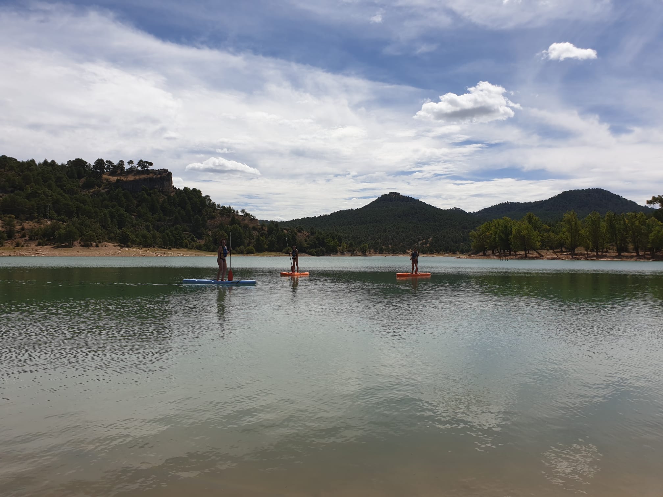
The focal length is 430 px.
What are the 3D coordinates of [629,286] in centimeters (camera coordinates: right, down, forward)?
(3024, 386, 4375)

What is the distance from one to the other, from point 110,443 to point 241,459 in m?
2.65

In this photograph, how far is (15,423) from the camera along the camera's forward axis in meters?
9.02

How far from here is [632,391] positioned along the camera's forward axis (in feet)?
37.9

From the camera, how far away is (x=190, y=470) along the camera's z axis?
7250mm

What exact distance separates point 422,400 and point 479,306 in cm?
1852

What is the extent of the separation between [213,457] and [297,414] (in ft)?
7.78

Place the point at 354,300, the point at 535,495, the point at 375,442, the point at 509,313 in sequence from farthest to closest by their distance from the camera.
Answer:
the point at 354,300 > the point at 509,313 > the point at 375,442 > the point at 535,495

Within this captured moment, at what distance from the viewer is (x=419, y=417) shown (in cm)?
962

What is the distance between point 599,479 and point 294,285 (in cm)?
3669

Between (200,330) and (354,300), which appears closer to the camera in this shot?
(200,330)

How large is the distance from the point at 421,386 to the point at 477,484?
4.85 meters

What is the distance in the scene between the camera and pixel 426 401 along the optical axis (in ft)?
34.9

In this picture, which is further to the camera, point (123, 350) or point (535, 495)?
point (123, 350)

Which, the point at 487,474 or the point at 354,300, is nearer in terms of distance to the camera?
the point at 487,474

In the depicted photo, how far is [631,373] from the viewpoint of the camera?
1318 cm

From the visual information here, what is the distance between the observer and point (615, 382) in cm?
1236

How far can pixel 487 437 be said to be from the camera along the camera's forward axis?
8.68 metres

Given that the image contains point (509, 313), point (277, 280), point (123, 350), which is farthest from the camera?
point (277, 280)

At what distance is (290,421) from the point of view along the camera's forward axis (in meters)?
9.26

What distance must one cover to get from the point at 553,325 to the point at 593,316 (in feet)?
15.9

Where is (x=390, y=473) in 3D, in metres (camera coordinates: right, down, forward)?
(0.99, 3.77, 7.21)

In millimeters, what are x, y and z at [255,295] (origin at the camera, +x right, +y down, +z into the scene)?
(-5893, 3678, 33344)
